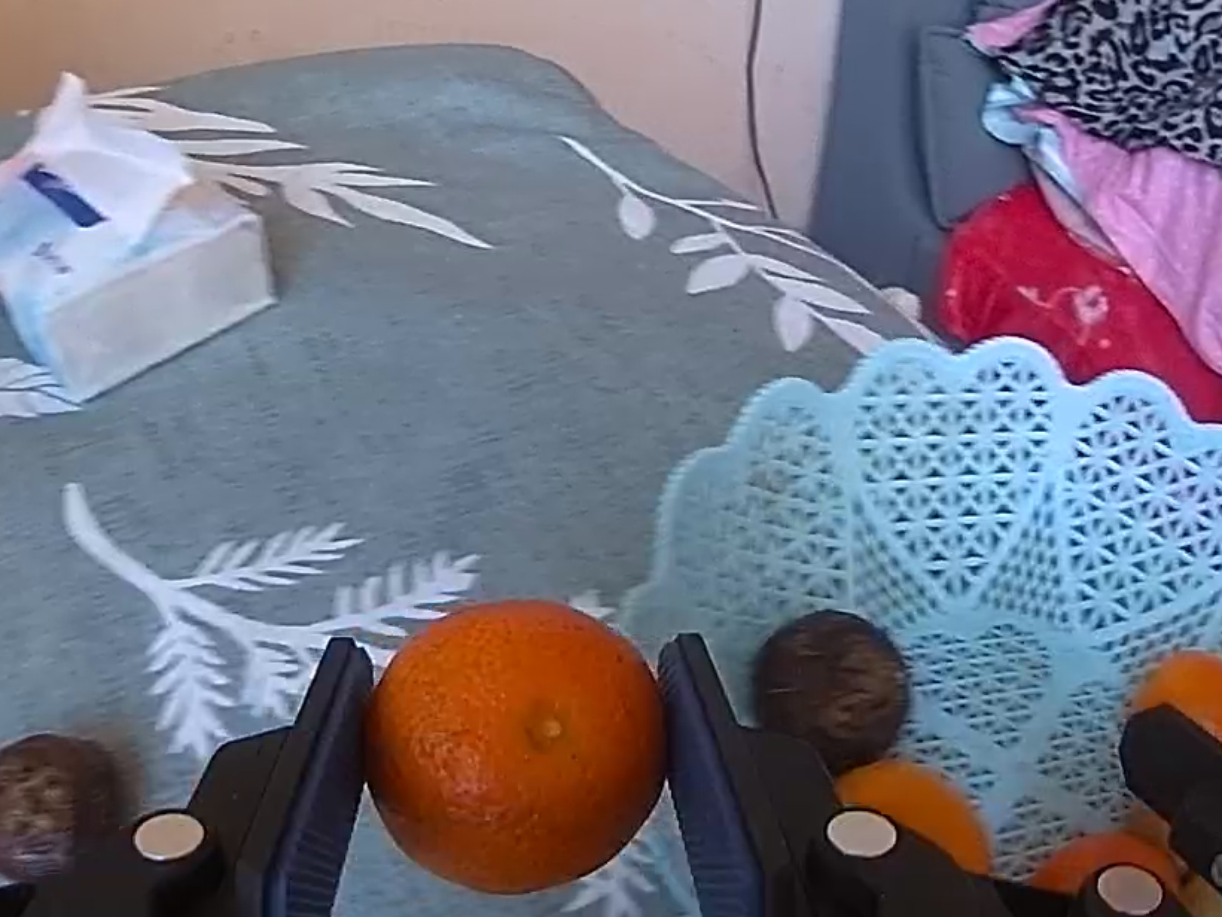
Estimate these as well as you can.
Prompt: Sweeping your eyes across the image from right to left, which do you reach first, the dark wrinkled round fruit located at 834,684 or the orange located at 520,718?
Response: The dark wrinkled round fruit.

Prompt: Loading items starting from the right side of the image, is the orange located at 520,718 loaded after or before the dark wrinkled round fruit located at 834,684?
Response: After.

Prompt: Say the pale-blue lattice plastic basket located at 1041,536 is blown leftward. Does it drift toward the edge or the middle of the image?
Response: The middle.

